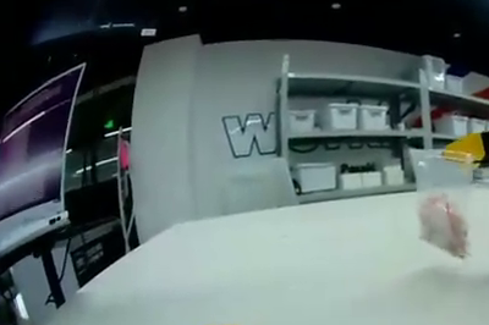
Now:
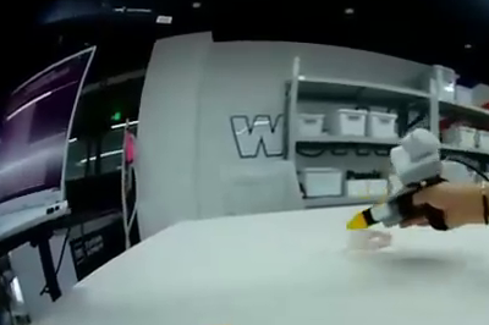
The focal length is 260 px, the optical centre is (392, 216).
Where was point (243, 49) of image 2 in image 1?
[232, 50]
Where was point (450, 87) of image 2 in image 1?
[440, 77]
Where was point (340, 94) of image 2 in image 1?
[330, 89]
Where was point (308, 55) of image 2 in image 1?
[297, 52]
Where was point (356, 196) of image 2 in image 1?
[350, 189]
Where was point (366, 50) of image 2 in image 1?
[354, 44]
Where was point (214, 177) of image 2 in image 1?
[209, 178]
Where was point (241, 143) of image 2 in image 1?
[234, 143]
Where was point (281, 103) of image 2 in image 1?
[272, 101]
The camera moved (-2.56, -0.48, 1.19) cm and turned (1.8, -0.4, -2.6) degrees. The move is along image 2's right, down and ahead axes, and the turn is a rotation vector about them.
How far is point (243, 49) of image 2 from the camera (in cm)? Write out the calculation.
Match in image 1: (232, 50)
Lens distortion: too large to triangulate
Estimated depth: about 217.1 cm
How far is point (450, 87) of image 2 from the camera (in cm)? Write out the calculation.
Match in image 1: (440, 77)
Lens distortion: too large to triangulate
Estimated depth: about 285.5 cm
